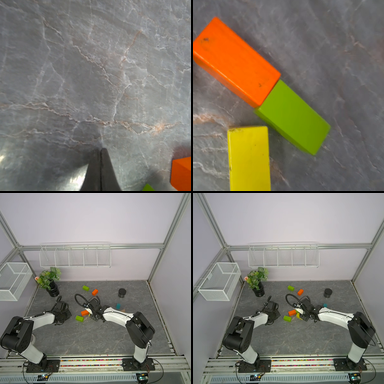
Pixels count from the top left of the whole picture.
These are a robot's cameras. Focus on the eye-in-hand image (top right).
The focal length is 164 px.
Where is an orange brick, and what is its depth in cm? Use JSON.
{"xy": [234, 60], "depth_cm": 11.8}
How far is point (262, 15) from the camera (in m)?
0.16
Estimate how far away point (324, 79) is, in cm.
18.0
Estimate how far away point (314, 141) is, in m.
0.14
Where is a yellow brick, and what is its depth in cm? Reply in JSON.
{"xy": [249, 169], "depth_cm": 12.0}
